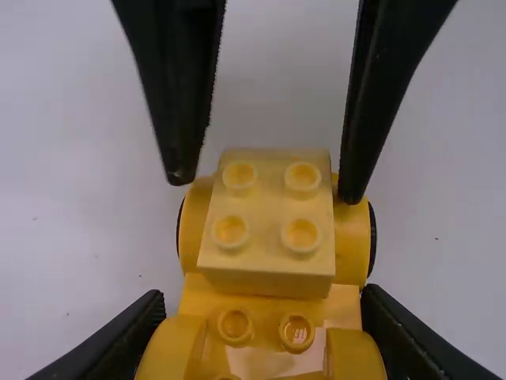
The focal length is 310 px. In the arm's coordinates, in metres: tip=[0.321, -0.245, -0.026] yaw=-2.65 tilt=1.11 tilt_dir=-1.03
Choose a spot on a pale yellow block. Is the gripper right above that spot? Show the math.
Pale yellow block: at (265, 201)
Spot straight below the gripper: (261, 305)
Offset right in the image ≈ 0.004 m
Offset up in the image ≈ 0.017 m
Image right, in the arm's axes = (cos(yaw), sin(yaw)) = (cos(-2.65), sin(-2.65)) = (-0.882, -0.472)
Image up, in the arm's axes = (-sin(yaw), cos(yaw)) = (0.472, -0.882)
Move = offset right × image right + offset up × image up = 0.004 × (-0.882, -0.472) + 0.017 × (0.472, -0.882) = (0.004, -0.017) m
Goal = tip + move = (0.321, -0.245) + (0.004, -0.017) = (0.325, -0.262) m
Length of the move = √(0.004² + (-0.017)²) = 0.017 m
Lined up (within 0.02 m)? 0.017 < 0.02, so yes
